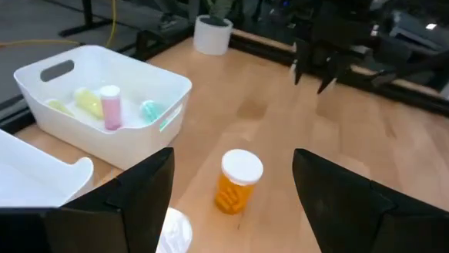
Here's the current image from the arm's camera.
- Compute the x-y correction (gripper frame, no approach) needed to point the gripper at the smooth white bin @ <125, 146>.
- left 10.8 cm, down 6.9 cm
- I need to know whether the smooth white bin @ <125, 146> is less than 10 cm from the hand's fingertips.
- no
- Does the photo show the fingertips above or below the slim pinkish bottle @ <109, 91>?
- below
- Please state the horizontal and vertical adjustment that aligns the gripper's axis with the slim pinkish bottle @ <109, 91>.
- left 14.5 cm, down 2.2 cm
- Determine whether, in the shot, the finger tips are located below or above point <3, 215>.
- above
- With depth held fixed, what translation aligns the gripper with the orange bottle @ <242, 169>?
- right 2.2 cm, down 8.1 cm
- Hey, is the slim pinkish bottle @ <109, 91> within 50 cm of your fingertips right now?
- yes
